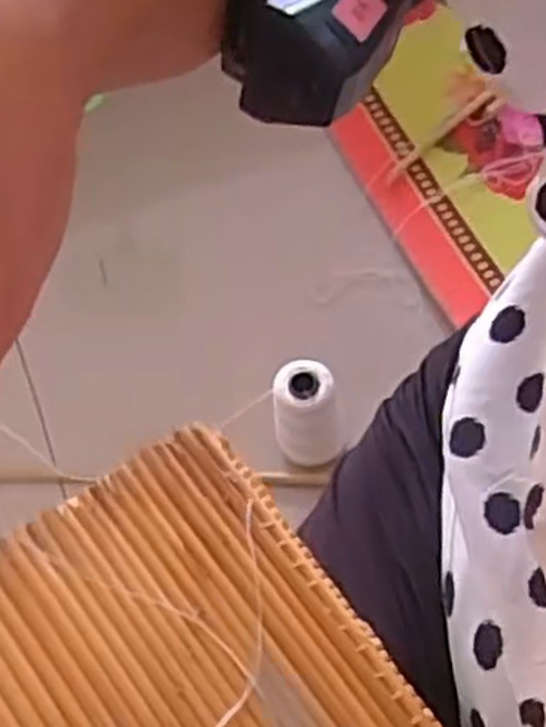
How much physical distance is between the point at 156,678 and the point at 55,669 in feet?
0.124

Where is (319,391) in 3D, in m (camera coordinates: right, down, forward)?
(0.035, 0.022, 0.721)

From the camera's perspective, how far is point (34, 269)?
238 millimetres

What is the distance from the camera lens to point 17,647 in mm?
363

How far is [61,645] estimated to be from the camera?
1.197 feet

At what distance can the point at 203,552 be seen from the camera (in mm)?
388

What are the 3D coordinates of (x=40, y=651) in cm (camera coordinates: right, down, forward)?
(-8.7, 10.9, 36.4)

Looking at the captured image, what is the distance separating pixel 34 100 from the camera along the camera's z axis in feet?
0.749

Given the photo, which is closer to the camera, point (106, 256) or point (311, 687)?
point (311, 687)

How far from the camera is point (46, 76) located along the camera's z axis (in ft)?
0.751

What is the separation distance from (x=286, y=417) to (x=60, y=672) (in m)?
0.402

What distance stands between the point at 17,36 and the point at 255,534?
229 mm

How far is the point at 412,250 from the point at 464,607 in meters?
0.566

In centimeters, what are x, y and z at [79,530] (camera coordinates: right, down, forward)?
(-7.7, 6.7, 38.8)

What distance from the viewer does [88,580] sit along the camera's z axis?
376 mm

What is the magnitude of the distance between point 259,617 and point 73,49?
0.227m

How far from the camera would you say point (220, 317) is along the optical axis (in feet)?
2.976

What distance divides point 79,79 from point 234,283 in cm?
67.6

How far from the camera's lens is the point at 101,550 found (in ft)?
1.261
